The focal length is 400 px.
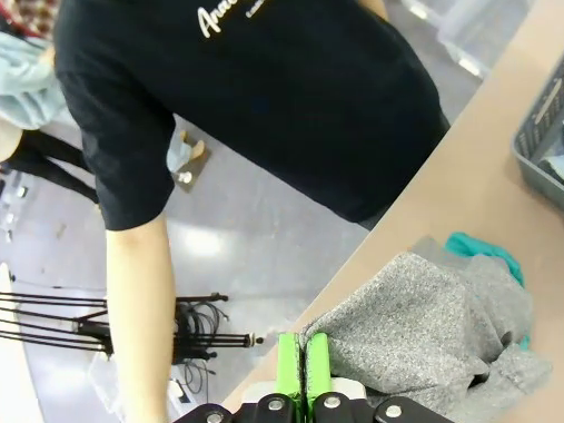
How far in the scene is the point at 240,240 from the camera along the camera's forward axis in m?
1.985

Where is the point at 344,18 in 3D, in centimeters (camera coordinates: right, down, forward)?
(7.8, -24.3, 46.6)

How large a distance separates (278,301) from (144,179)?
55.94 inches

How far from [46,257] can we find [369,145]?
3.409 metres

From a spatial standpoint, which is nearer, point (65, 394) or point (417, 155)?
point (417, 155)

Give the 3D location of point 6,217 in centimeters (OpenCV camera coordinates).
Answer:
(-313.0, 8.5, 384.5)

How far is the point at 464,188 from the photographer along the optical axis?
0.593 metres

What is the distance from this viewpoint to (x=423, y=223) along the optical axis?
2.038 feet

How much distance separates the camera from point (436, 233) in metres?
0.605

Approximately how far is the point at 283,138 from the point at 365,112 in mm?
131

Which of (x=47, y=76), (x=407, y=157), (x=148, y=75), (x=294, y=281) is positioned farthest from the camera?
(x=294, y=281)

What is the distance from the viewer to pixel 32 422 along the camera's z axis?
127.4cm

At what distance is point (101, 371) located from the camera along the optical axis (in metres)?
2.199

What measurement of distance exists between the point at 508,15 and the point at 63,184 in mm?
2791

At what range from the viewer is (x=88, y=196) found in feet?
8.665

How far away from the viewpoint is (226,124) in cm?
49.7

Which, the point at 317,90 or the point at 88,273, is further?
the point at 88,273

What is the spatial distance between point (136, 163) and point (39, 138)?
244.1 cm

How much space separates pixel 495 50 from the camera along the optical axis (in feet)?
4.638

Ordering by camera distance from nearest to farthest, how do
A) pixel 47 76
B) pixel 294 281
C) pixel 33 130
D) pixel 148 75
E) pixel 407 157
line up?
1. pixel 148 75
2. pixel 407 157
3. pixel 47 76
4. pixel 294 281
5. pixel 33 130

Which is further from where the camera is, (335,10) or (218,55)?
(335,10)

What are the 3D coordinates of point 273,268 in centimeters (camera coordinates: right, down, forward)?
(-4.1, 26.3, 184.7)

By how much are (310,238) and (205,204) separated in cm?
70.5
